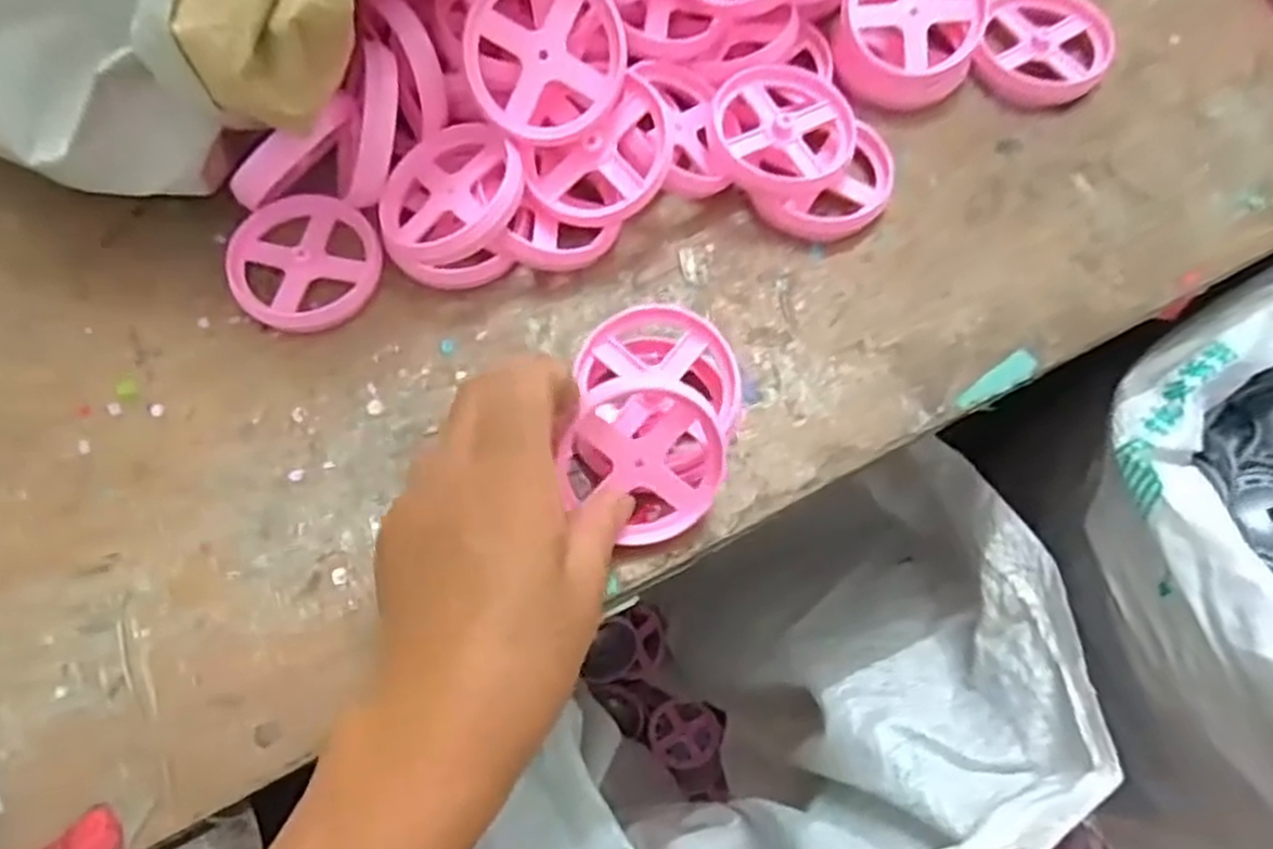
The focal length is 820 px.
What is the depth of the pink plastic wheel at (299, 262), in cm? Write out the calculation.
Edges: (224, 261), (384, 261)
Actual size: about 6.9 cm
Size in the image = 384 - 224 = 160 px
Depth = focal length * actual size / size in the image = 820 * 6.9 / 160 = 35.4 cm
